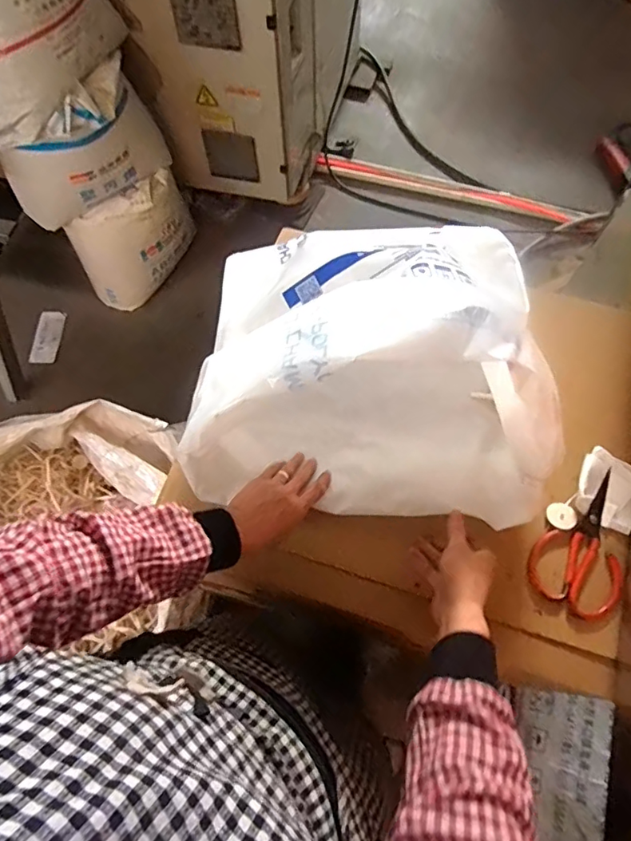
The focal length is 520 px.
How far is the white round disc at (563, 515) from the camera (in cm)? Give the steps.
Endpoints: (545, 517), (577, 517)
Physical size ≈ 4.3 cm
Size in pixels = 577 − 545 = 32 px
Distance from the camera = focal length × physical size ÷ size in pixels = 520 × 4.3 ÷ 32 = 69.9 cm
